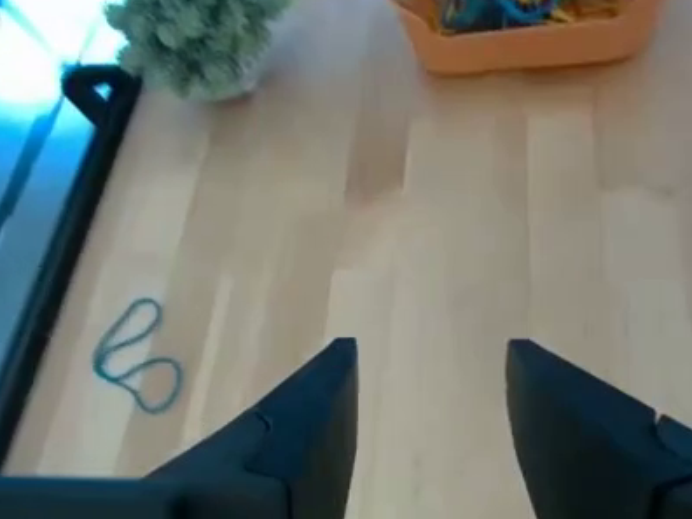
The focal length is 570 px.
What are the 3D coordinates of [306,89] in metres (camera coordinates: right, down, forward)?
(-0.035, -0.154, 0.518)

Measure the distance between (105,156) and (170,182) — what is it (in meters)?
0.083

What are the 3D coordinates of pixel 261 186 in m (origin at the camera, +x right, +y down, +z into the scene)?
(-0.071, -0.062, 0.482)

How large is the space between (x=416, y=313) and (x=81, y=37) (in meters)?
2.425

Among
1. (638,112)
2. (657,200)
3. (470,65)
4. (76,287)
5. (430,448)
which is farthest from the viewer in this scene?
(76,287)

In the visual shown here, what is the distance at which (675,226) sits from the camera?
36.0cm

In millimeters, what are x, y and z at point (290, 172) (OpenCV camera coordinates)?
(-46, -73, 479)

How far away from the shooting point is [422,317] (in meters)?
0.385

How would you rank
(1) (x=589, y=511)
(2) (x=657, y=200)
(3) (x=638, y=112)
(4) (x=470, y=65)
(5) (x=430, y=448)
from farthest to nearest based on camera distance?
(4) (x=470, y=65), (3) (x=638, y=112), (2) (x=657, y=200), (5) (x=430, y=448), (1) (x=589, y=511)

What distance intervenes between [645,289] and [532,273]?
0.070 m

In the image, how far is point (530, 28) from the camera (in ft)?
1.343

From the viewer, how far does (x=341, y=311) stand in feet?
1.326

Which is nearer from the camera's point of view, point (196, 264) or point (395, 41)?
point (196, 264)

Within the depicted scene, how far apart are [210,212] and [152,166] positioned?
0.302 ft

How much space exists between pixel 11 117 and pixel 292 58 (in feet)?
6.800

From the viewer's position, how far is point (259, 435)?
67 millimetres

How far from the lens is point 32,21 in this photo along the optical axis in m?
2.479

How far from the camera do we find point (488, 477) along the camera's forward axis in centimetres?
32.6

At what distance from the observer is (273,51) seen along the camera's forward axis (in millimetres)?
558

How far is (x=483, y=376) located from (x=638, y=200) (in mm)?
161

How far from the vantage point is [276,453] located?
2.48 inches

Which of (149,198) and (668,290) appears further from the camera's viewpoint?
(149,198)

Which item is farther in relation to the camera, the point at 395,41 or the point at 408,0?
the point at 395,41
